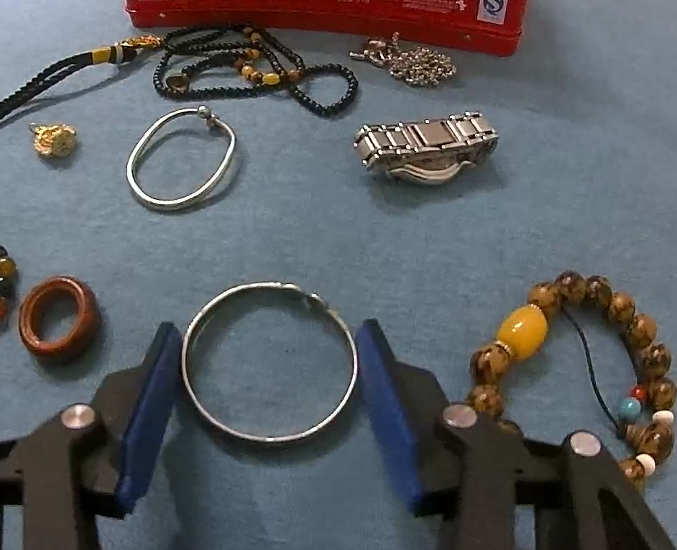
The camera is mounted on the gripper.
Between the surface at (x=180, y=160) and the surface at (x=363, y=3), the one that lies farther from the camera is the surface at (x=363, y=3).
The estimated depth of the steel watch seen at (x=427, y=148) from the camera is 150 mm.
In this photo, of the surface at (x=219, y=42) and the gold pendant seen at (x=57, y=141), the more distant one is the surface at (x=219, y=42).
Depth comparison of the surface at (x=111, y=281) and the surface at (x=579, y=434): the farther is the surface at (x=111, y=281).
